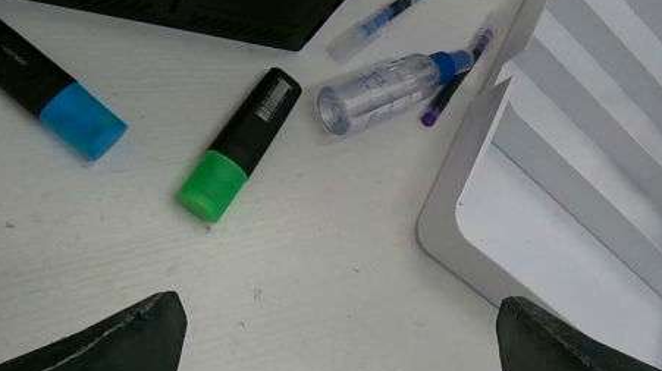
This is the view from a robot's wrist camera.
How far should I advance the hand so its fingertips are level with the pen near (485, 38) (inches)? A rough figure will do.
13 inches
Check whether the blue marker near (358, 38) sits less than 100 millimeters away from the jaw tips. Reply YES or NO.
NO
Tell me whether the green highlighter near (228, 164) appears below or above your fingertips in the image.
above
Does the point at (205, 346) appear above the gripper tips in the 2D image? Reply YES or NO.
NO
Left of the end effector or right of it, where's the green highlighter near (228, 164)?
left
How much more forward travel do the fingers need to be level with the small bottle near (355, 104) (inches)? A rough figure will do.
8 inches
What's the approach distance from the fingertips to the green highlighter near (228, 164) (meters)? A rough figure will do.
0.15 meters
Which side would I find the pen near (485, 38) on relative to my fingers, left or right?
right
